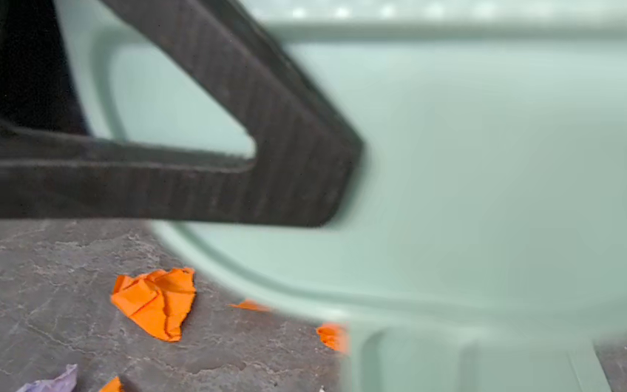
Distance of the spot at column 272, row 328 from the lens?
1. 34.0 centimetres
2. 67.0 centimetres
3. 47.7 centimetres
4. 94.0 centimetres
1. 34.0 centimetres
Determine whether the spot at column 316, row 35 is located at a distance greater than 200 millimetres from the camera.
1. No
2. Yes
1. No
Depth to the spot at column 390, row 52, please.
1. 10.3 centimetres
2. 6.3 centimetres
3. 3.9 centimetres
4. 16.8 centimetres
2. 6.3 centimetres
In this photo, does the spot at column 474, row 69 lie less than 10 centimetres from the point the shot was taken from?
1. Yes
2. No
1. Yes
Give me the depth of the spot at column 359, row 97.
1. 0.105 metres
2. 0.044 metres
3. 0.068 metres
3. 0.068 metres
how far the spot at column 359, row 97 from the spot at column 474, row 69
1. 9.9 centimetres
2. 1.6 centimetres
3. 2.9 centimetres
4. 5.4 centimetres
2. 1.6 centimetres
